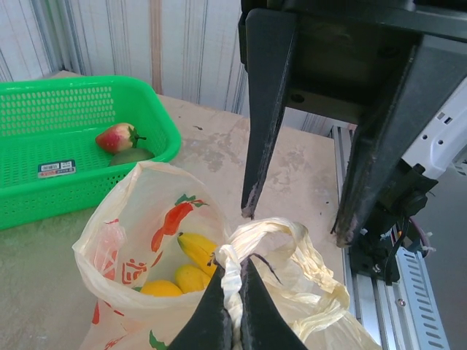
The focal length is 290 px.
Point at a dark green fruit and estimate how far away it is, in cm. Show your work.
Position in the image: (132, 154)
Opposite edges: (113, 158), (150, 152)
Apparent size = sqrt((150 - 113)^2 + (158 - 152)^2) = 37 px
Real size: about 5.7 cm
Distance = focal length * real size / apparent size = 290 * 5.7 / 37 = 44.7 cm
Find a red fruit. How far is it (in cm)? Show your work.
Position in the image: (120, 136)
Opposite edges: (104, 149), (135, 128)
Apparent size = sqrt((135 - 104)^2 + (149 - 128)^2) = 37 px
Real size: about 6.4 cm
Distance = focal length * real size / apparent size = 290 * 6.4 / 37 = 50.2 cm
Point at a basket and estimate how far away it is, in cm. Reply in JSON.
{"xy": [52, 119], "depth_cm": 51.7}
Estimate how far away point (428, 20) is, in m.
0.10
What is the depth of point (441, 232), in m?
0.50
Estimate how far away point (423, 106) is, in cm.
9.6
